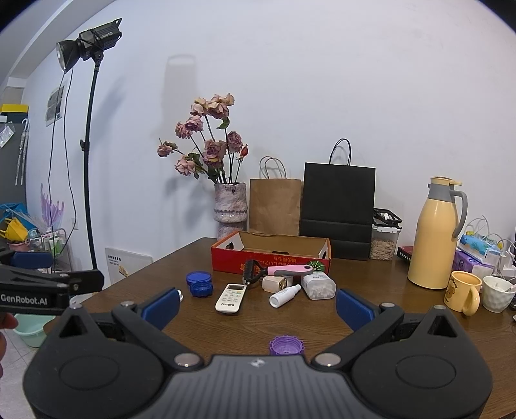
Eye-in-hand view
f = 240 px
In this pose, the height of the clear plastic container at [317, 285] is 4.5 centimetres.
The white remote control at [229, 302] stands 2.5 centimetres high.
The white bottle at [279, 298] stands 2.8 centimetres high.
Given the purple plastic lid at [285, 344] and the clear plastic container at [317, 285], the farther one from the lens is the clear plastic container.
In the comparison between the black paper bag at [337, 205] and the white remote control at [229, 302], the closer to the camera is the white remote control.
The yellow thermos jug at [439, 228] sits 51.0 centimetres from the camera.
